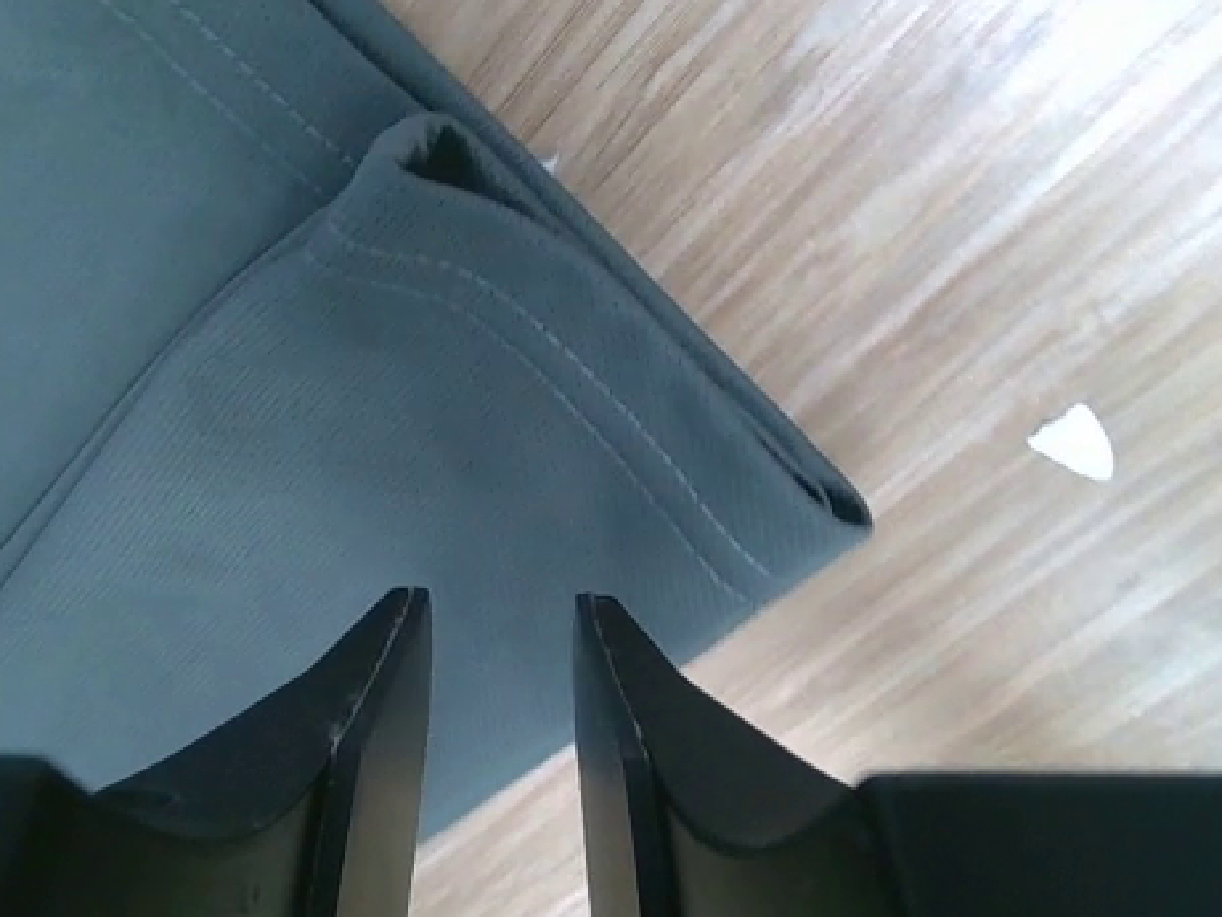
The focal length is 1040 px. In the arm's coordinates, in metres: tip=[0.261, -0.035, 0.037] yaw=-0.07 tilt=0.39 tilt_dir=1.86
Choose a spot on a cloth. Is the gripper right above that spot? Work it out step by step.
Cloth: pixel (125, 322)
Going straight down, the gripper lands at: (520, 530)
Error right in the image ≈ -0.063 m
Error up in the image ≈ 0.033 m
Image right, in the arm's axes = (cos(yaw), sin(yaw)) = (cos(-0.07), sin(-0.07)) = (0.998, -0.070)
Image up, in the arm's axes = (-sin(yaw), cos(yaw)) = (0.070, 0.998)
Move = error right * image right + error up * image up = -0.063 * (0.998, -0.070) + 0.033 * (0.070, 0.998) = (-0.061, 0.037) m
Target = tip + move = (0.261, -0.035) + (-0.061, 0.037) = (0.200, 0.002) m
Length of the move = sqrt((-0.061)^2 + 0.037^2) = 0.071 m
Lined up (within 0.02 m)? 0.071 >= 0.02, so no
